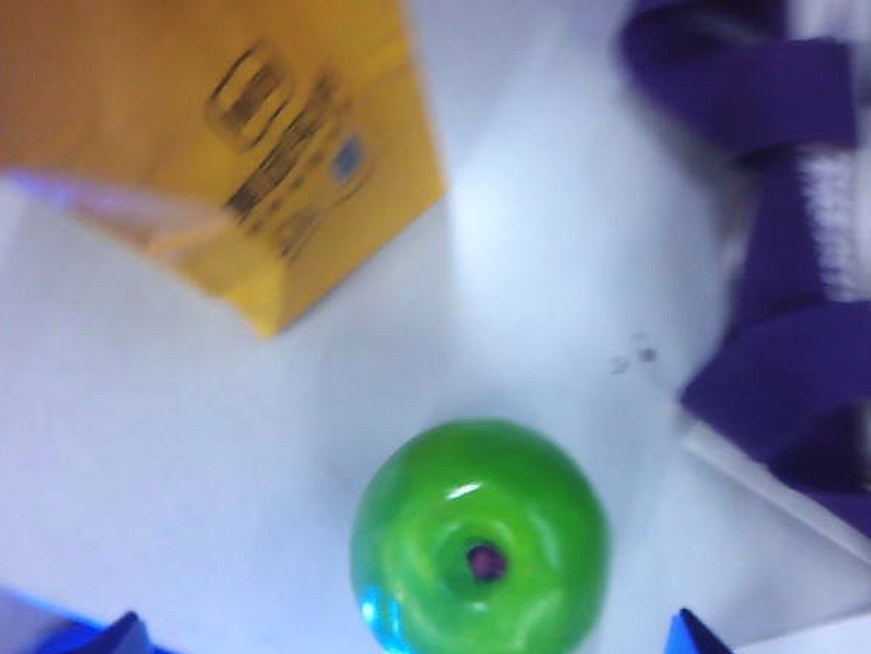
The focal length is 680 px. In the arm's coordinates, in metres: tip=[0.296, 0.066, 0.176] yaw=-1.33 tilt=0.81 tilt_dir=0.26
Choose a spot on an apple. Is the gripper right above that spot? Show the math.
Apple: pixel (482, 557)
Going straight down, the gripper lands at: (449, 581)
Offset right in the picture ≈ 0.009 m
Offset up in the picture ≈ 0.006 m
Picture right, in the arm's axes = (cos(yaw), sin(yaw)) = (cos(-1.33), sin(-1.33)) = (0.238, -0.971)
Picture up, in the arm's axes = (-sin(yaw), cos(yaw)) = (0.971, 0.238)
Move = offset right × picture right + offset up × picture up = 0.009 × (0.238, -0.971) + 0.006 × (0.971, 0.238) = (0.008, -0.007) m
Target = tip + move = (0.296, 0.066) + (0.008, -0.007) = (0.304, 0.059) m
Distance to move = √(0.008² + (-0.007)²) = 0.011 m
Lined up (within 0.02 m)? 0.011 < 0.02, so yes
